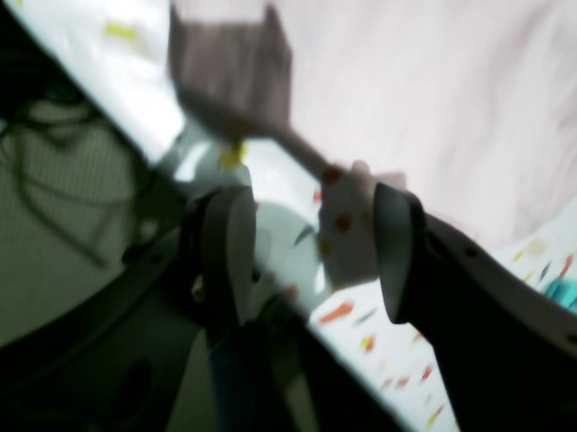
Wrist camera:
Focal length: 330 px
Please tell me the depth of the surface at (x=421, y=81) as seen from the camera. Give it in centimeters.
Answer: Approximately 14.7 cm.
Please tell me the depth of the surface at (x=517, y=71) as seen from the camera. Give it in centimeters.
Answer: Approximately 15.9 cm.
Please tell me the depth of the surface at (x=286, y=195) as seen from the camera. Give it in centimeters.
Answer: Approximately 14.9 cm.
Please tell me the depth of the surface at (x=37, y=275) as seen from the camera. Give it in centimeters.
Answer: Approximately 85.5 cm.
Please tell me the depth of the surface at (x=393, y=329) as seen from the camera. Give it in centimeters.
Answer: Approximately 19.5 cm.
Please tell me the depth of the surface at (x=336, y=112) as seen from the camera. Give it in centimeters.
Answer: Approximately 14.2 cm.
